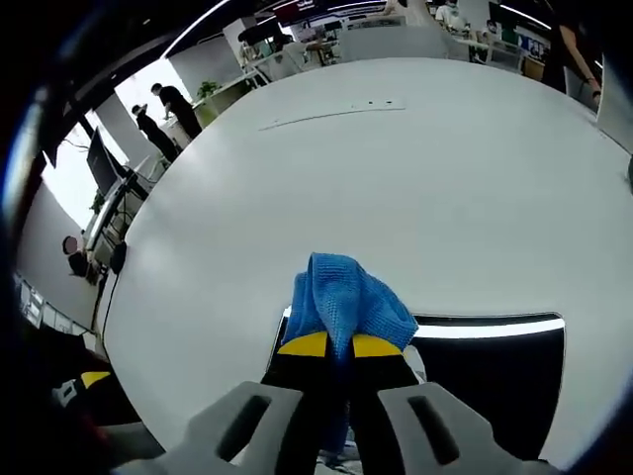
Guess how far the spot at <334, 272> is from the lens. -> 4.5 inches
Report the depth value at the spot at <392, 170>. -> 8.3 inches
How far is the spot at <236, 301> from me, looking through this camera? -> 7.0 inches
